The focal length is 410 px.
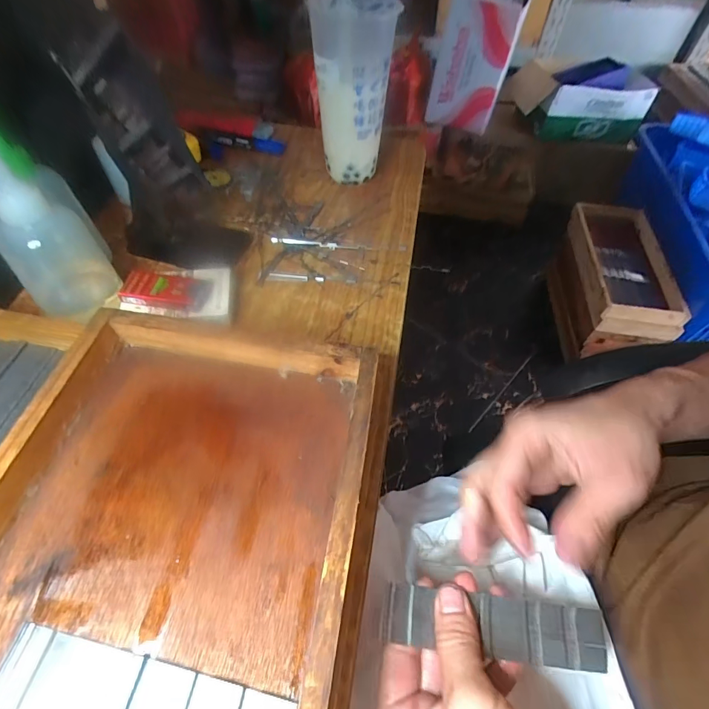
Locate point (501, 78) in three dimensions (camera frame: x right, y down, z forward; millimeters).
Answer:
(526, -991, 1464)

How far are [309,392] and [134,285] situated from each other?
18.9 cm

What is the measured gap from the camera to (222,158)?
1.724ft

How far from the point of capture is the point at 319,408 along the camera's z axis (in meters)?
0.273

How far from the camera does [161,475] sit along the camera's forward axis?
24.4 centimetres

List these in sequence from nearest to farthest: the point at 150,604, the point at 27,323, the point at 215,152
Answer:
the point at 150,604
the point at 27,323
the point at 215,152

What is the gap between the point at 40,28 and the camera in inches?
13.86

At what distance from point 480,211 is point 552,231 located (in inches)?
12.27

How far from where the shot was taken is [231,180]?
18.71 inches

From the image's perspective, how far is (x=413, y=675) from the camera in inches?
8.91

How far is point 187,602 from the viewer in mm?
207

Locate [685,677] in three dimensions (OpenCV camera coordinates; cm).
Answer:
(20.4, 19.9, 25.1)

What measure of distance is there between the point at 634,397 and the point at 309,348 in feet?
0.720

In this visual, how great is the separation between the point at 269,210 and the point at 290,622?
39.2cm

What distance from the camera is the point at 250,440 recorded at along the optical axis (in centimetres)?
26.1

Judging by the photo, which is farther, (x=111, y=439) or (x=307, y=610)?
(x=111, y=439)

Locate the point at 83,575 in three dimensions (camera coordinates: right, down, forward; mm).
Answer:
(-141, 115, 212)

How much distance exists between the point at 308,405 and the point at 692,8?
2.520 meters

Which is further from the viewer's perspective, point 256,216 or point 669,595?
point 256,216

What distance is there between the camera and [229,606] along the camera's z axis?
0.207 metres

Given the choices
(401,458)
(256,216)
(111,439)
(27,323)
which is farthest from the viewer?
(401,458)

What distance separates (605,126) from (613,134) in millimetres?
49

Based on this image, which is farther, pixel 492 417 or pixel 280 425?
pixel 492 417
